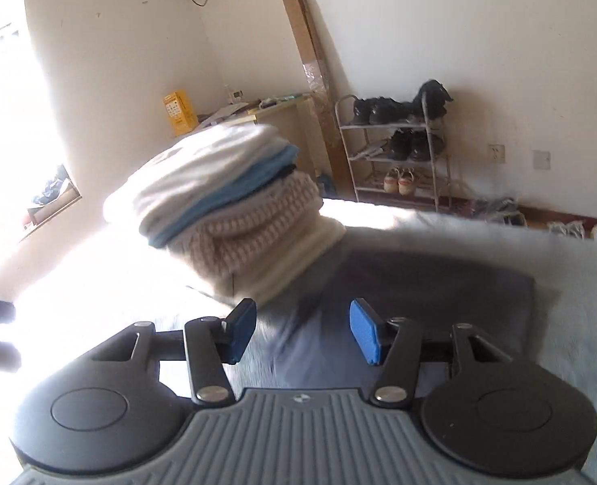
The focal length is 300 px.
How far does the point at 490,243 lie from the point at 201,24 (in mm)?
2129

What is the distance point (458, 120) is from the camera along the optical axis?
1048 mm

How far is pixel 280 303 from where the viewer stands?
1.220ft

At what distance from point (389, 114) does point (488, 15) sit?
0.60m

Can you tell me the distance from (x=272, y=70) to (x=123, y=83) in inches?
35.76

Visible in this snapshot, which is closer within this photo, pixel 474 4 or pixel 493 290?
pixel 493 290

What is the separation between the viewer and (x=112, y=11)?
46.99 inches

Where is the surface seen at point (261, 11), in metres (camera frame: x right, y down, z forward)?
(-0.208, -1.283, 1.311)

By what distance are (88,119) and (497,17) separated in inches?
80.30

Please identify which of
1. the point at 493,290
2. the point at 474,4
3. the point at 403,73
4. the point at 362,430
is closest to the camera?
the point at 362,430

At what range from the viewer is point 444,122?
108.6 cm

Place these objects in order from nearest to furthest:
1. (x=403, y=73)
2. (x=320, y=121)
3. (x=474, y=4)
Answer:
(x=474, y=4) → (x=403, y=73) → (x=320, y=121)

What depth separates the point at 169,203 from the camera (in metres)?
0.29

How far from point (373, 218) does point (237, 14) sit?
1.65 m

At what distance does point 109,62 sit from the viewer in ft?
4.28

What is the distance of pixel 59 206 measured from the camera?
1398 millimetres

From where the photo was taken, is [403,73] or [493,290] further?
[403,73]

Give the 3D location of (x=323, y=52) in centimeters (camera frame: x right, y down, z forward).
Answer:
(12.0, -92.7, 126.9)

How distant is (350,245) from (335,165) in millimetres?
1125

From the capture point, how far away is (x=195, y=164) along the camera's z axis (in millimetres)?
333

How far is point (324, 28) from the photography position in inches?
46.22

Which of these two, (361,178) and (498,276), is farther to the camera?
(361,178)

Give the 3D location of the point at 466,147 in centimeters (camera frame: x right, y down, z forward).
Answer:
(70.5, -39.6, 108.8)
